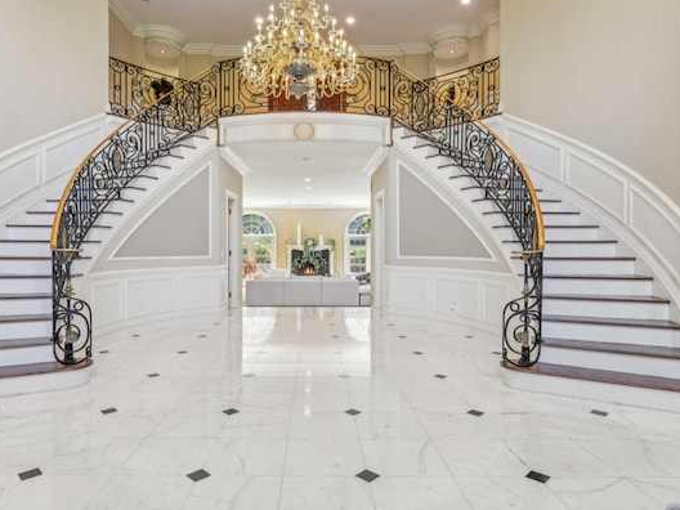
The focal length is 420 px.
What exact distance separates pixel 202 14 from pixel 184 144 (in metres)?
3.58

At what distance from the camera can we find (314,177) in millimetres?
11333

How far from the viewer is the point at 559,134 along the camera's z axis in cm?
586

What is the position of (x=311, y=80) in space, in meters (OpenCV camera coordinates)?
(-0.34, -2.02, 4.86)

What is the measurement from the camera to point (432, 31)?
9338mm

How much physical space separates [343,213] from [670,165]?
1433cm

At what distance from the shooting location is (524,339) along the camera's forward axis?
3.81m

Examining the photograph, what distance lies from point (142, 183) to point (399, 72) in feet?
16.5

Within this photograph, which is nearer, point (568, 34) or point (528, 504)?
point (528, 504)

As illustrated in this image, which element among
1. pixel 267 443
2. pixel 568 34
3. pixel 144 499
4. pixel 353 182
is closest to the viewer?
pixel 144 499

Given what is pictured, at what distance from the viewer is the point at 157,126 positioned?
6.72m

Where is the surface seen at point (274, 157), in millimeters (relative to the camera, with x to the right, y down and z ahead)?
(-1370, -2029, 8699)

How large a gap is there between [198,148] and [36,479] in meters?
5.52

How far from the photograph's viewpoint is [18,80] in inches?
203

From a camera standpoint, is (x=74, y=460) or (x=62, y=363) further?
(x=62, y=363)

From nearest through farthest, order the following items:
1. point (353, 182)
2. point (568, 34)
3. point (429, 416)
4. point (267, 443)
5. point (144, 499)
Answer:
point (144, 499), point (267, 443), point (429, 416), point (568, 34), point (353, 182)

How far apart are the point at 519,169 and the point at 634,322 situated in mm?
1894

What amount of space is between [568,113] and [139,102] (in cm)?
769

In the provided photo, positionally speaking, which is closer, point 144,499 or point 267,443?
point 144,499

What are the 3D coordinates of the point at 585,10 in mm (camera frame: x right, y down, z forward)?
(3047, -3048, 5457)

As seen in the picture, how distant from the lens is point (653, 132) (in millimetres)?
4427

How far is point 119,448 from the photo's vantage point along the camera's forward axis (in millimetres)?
2532

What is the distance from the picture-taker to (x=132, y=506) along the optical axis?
78.1 inches
